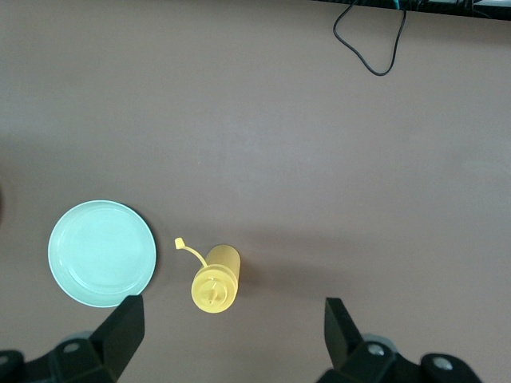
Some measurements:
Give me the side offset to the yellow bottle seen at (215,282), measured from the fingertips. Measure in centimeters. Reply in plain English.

Relative to the jaws, the side-to-side position of the yellow bottle seen at (215,282) is 4.2 centimeters left.

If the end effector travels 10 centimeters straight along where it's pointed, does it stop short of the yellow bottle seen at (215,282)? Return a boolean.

True

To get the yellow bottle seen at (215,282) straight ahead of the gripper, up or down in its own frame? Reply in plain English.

In the gripper frame, the vertical direction toward the yellow bottle seen at (215,282) is down.

